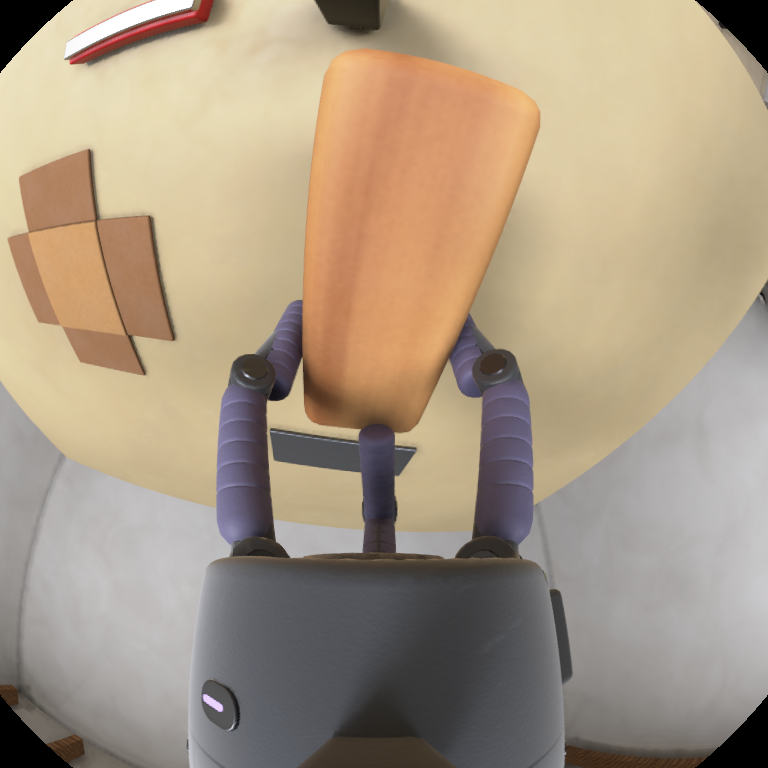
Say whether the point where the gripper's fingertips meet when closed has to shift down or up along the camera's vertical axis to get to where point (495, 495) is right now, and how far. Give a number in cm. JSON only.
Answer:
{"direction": "down", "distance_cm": 3.5}

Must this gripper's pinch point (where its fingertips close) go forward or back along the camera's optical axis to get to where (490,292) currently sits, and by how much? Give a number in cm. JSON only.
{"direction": "forward", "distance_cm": 7.2}

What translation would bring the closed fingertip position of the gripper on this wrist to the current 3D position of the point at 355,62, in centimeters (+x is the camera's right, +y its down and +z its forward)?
(-0.2, -5.1, -9.6)

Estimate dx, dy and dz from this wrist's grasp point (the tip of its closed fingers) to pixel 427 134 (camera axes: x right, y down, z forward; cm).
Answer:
(1.2, -3.9, -8.5)

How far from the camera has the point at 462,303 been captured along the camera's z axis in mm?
78

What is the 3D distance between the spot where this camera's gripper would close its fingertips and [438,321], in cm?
5.2

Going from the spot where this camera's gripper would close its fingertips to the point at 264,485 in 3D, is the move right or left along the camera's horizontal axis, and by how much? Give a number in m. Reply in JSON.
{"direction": "left", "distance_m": 0.025}

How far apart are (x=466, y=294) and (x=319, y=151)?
0.05 m

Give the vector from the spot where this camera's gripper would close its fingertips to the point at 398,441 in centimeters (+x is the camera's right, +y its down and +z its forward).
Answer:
(2.1, 8.0, 22.3)

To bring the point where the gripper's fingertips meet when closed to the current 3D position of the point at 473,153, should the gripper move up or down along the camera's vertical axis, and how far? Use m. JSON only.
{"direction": "up", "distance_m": 0.037}

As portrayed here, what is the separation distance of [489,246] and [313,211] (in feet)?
0.14

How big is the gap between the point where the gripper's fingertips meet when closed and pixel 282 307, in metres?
0.12

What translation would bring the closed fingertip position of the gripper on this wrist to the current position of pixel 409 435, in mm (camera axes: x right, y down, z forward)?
(33, 71, 214)

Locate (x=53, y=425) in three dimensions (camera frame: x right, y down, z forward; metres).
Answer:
(-0.754, 0.095, 0.370)

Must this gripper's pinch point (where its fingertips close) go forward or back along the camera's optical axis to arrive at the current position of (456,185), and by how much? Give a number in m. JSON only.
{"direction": "back", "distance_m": 0.076}

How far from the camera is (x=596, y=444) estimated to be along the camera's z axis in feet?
1.28

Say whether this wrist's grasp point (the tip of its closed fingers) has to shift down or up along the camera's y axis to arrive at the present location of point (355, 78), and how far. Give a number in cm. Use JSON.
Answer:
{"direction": "up", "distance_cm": 4.7}

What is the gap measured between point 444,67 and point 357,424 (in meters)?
0.12

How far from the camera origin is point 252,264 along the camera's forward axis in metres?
0.18

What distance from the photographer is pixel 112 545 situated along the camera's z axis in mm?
1153
